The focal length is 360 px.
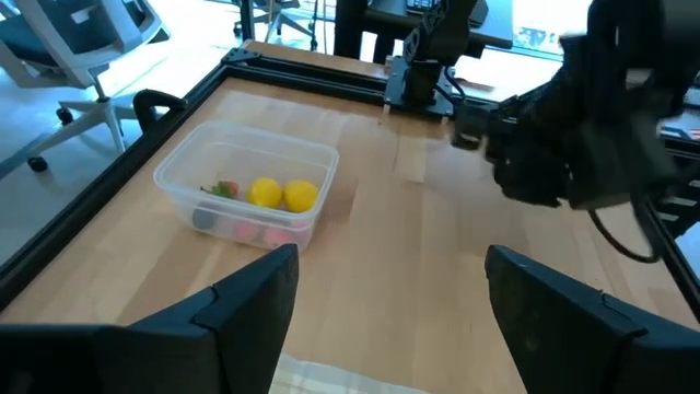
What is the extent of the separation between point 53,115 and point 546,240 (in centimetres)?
230.2

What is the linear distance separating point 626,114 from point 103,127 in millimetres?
2101

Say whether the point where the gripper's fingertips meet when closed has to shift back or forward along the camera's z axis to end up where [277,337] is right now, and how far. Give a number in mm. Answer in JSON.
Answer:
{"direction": "back", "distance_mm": 20}

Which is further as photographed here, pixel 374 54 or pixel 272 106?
pixel 374 54

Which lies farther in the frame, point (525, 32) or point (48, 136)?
point (525, 32)

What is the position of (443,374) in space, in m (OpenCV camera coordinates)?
(0.085, 0.163, 0.331)

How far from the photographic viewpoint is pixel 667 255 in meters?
0.48

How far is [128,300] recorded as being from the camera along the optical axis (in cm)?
34.2

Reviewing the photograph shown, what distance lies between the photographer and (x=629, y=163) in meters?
0.27

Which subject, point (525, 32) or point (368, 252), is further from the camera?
point (525, 32)

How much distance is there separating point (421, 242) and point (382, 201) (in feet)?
0.26

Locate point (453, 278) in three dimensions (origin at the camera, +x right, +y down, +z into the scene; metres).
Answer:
(0.115, 0.090, 0.408)

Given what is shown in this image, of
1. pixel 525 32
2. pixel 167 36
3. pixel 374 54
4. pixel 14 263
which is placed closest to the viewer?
pixel 14 263

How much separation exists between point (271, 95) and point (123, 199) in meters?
0.31

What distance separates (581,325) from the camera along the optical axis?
6.5 centimetres

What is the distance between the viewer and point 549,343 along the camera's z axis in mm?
74

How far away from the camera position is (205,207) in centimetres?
36.1

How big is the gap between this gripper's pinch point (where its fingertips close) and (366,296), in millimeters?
282

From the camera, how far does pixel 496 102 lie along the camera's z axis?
673 mm

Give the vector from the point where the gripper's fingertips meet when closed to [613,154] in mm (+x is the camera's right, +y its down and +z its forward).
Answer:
(195, -55, 167)

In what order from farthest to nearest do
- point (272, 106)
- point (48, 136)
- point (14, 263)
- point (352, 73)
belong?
1. point (48, 136)
2. point (352, 73)
3. point (272, 106)
4. point (14, 263)

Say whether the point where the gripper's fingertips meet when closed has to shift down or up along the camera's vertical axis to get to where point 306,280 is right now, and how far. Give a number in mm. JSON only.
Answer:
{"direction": "down", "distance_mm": 67}

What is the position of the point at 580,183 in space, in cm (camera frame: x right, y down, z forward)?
(19.5, -1.5, 30.3)

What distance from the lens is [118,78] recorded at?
1.84 metres

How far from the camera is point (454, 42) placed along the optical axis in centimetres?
55.2

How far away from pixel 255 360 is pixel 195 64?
2606mm

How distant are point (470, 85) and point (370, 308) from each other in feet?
1.91
